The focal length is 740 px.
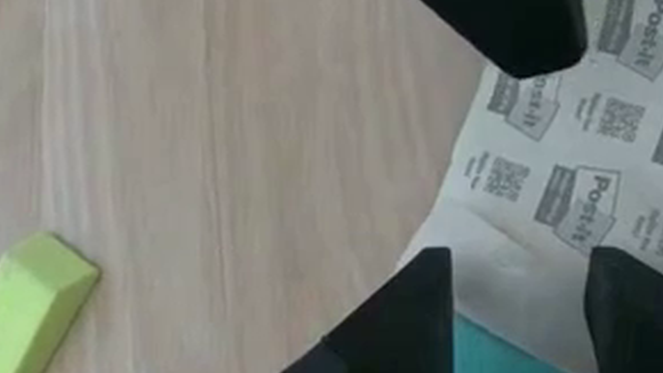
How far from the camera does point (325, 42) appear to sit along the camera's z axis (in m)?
0.146

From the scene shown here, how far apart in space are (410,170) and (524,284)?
0.097ft

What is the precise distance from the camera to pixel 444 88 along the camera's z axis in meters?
0.131

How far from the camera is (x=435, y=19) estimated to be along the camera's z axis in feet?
0.445

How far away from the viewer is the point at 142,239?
15.6 centimetres

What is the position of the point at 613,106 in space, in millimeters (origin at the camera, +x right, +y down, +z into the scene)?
(45, -13, 112)

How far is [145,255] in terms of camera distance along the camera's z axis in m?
0.155

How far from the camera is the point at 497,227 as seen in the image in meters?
0.120

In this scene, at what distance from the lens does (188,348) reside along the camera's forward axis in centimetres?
14.5

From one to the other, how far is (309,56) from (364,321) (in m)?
0.077

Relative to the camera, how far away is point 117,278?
0.157 meters

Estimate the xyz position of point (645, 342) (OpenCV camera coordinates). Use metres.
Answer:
(0.035, 0.017, 0.079)

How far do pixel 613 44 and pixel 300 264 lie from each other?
2.63 inches

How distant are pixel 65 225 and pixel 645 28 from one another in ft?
0.404

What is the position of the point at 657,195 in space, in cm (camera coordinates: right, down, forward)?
(5.0, 0.2, 10.7)

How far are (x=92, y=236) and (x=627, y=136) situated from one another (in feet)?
0.359

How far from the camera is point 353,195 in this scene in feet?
0.444

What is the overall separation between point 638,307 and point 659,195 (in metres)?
0.032
